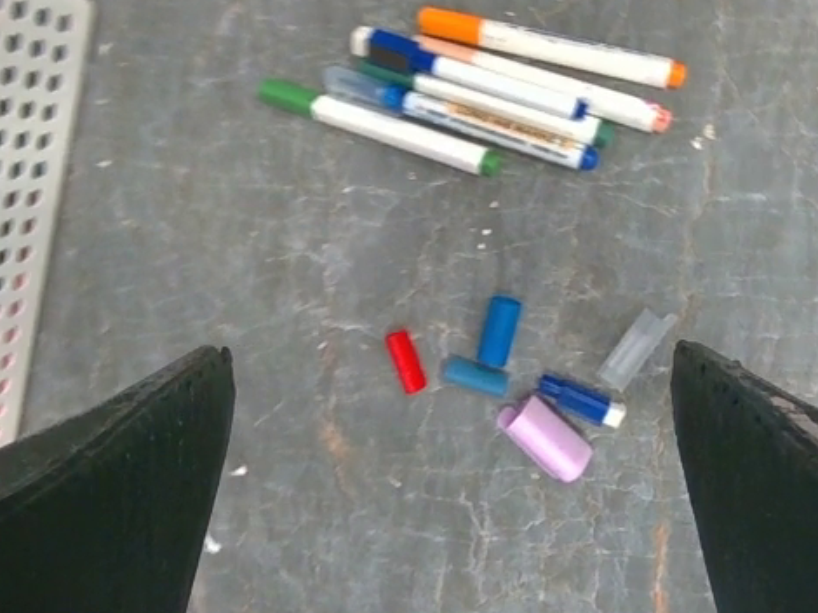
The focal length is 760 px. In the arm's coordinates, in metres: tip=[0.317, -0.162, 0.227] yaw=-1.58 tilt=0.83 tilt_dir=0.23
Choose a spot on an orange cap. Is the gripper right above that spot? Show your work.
Orange cap: pixel (455, 26)
Going straight down, the gripper lands at: (563, 269)
Gap right in the image: about -0.049 m
Gap up in the image: about 0.112 m
Image right, in the arm's axes = (cos(yaw), sin(yaw)) = (cos(-1.58), sin(-1.58)) = (-0.009, -1.000)
Image up, in the arm's axes = (-sin(yaw), cos(yaw)) = (1.000, -0.009)
Move = gap right * image right + gap up * image up = -0.049 * (-0.009, -1.000) + 0.112 * (1.000, -0.009) = (0.112, 0.048) m
Goal = tip + move = (0.317, -0.162) + (0.112, 0.048) = (0.429, -0.114) m
Length of the move = sqrt(0.112^2 + 0.048^2) = 0.122 m
Lined up (within 0.02 m)? 0.122 >= 0.02, so no
